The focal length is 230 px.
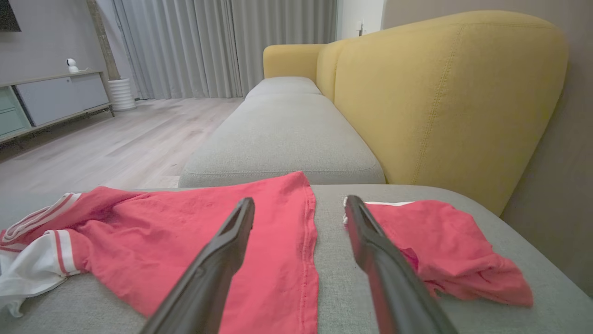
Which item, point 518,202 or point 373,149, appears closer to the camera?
point 518,202

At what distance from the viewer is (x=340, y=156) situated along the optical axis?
609 millimetres

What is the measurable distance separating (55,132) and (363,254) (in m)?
3.132

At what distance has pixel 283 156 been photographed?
0.601 m

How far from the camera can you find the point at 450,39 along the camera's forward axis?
437 mm

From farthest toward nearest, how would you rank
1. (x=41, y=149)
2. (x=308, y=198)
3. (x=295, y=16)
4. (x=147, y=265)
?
(x=295, y=16)
(x=41, y=149)
(x=308, y=198)
(x=147, y=265)

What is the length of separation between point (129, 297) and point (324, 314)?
0.183m

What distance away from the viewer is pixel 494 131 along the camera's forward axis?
47.6cm

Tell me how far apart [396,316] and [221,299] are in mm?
51

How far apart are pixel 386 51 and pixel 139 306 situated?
809 mm

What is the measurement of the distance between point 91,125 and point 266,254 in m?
2.984

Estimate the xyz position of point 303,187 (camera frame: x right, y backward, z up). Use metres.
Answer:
(0.013, -0.428, -0.003)

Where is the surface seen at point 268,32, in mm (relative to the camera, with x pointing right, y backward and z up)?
(-391, -3112, 2106)

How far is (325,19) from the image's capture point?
9.993ft

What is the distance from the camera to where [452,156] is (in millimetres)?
508

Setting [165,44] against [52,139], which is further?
[165,44]

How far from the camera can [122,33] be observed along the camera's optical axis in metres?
3.065

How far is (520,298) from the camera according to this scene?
208 millimetres

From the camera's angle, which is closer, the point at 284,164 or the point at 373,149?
the point at 284,164

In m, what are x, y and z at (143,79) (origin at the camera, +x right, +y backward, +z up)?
(-2.334, -3.401, 1.618)

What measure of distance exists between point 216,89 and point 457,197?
12.249ft

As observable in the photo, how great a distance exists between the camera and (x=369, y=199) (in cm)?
38.9

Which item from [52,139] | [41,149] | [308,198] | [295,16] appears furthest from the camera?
[295,16]
